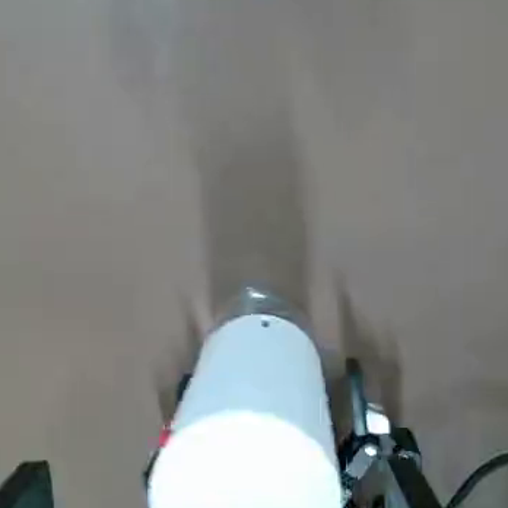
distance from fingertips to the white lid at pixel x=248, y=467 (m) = 0.010
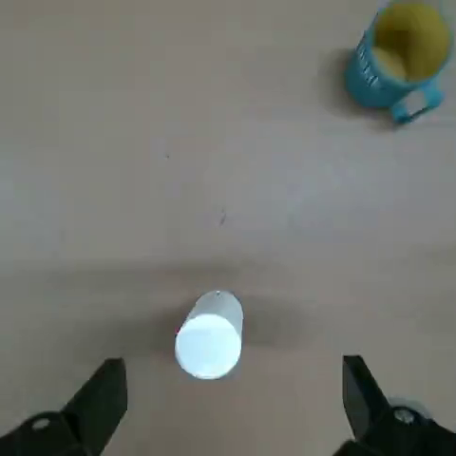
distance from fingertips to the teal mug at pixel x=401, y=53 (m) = 0.402
